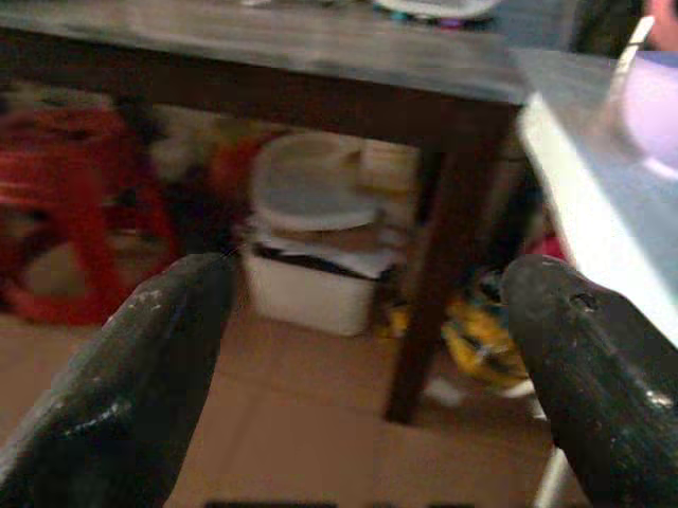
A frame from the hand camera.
[INFO] the spot at pixel (566, 90) camera range: 18.9 in.
[INFO] the spot at pixel (381, 419) camera range: 34.8 in.
[INFO] the spot at pixel (270, 255) camera range: 36.6 in.
[INFO] the spot at pixel (302, 197) camera range: 39.5 in.
[INFO] the spot at pixel (203, 343) camera range: 3.2 in.
[INFO] the spot at pixel (654, 100) camera range: 10.3 in.
[INFO] direct distance the spot at pixel (566, 90)–the spot at pixel (203, 343): 20.7 in.
